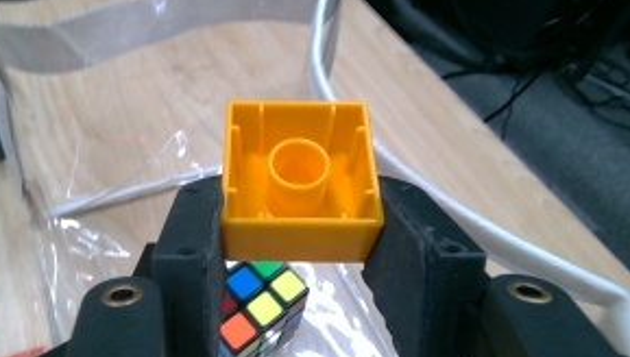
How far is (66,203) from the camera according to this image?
12.89 inches

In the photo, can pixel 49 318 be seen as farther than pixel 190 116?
No

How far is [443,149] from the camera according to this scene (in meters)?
0.45

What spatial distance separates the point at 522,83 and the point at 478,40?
220mm

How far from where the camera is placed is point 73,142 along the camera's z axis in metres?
0.36

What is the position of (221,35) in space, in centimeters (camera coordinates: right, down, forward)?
(-9.7, -14.8, 48.3)

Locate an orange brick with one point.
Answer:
(297, 179)

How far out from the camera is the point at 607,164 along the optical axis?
154.0 centimetres

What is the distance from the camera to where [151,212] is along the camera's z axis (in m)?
0.34

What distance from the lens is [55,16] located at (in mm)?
179

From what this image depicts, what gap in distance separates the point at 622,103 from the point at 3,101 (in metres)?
1.98

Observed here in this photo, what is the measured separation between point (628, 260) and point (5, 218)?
1440mm

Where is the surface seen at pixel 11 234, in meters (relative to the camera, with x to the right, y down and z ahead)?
(-0.208, 0.038, 0.302)

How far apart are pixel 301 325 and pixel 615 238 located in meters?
1.31

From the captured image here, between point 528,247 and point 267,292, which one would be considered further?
point 267,292

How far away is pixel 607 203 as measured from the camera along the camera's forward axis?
1.44 metres

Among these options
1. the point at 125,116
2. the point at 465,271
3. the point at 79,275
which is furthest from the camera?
the point at 125,116

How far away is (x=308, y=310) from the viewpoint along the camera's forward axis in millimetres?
318
